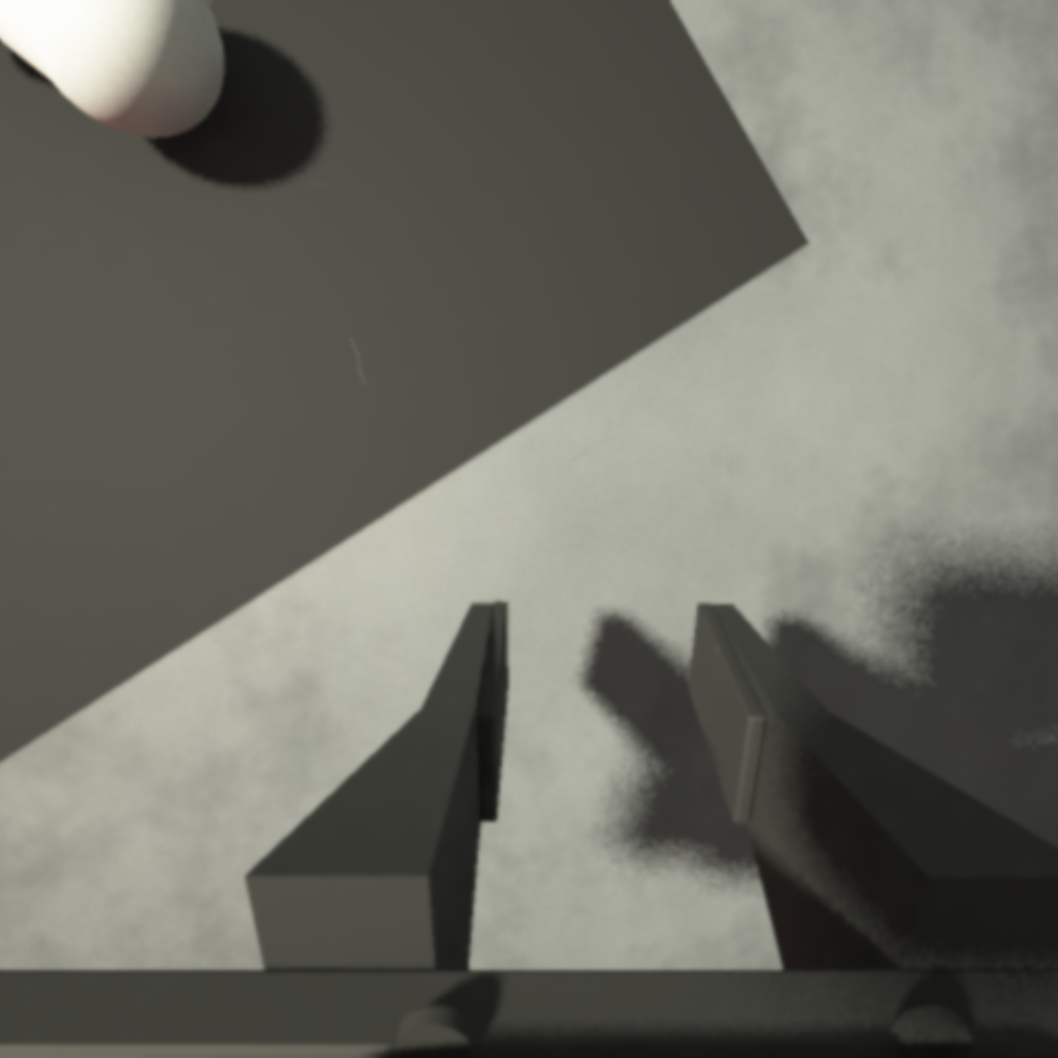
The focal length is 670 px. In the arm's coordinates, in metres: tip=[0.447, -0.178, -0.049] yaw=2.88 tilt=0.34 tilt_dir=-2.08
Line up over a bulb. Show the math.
Bulb: at (109, 54)
Where the gripper would land: (575, 612)
Offset right in the picture: about -0.080 m
Offset up in the picture: about 0.094 m
Picture right, in the arm's axes = (cos(yaw), sin(yaw)) = (cos(2.88), sin(2.88)) = (-0.966, 0.259)
Picture up, in the arm's axes = (-sin(yaw), cos(yaw)) = (-0.259, -0.966)
Move = offset right * picture right + offset up * picture up = -0.080 * (-0.966, 0.259) + 0.094 * (-0.259, -0.966) = (0.053, -0.112) m
New position = tip + move = (0.447, -0.178) + (0.053, -0.112) = (0.500, -0.290) m
Distance to move = sqrt(0.053^2 + (-0.112)^2) = 0.124 m
Lined up before moving (within 0.02 m)? 0.124 >= 0.02, so no
